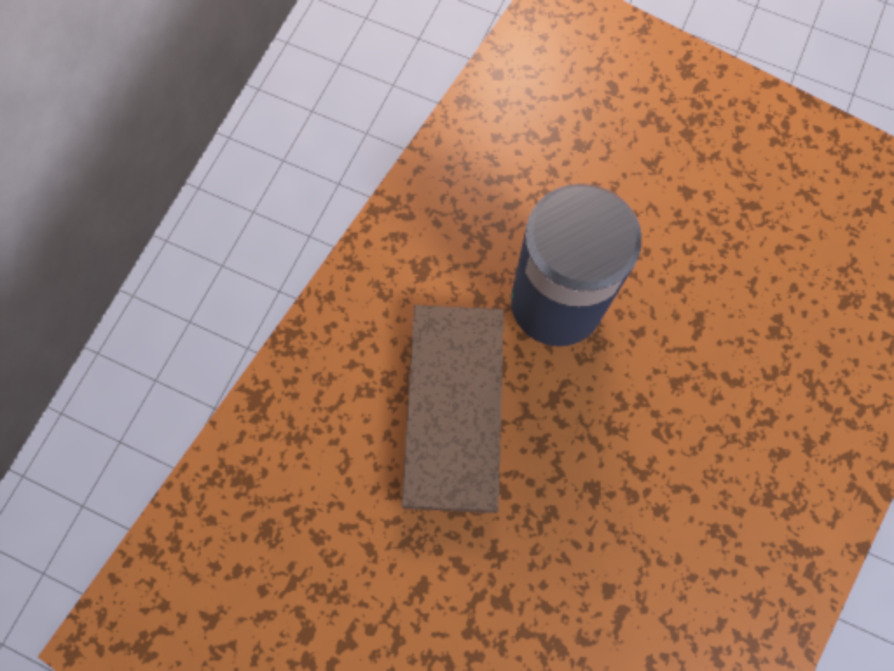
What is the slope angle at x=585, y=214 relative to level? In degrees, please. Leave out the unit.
0
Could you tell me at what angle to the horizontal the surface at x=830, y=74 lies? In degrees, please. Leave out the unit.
0
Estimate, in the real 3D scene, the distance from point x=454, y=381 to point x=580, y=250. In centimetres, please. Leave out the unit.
13
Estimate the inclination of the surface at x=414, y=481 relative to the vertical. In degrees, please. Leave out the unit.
90
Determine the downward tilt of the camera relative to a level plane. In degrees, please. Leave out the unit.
73
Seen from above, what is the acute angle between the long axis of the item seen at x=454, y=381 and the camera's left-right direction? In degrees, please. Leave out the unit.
87
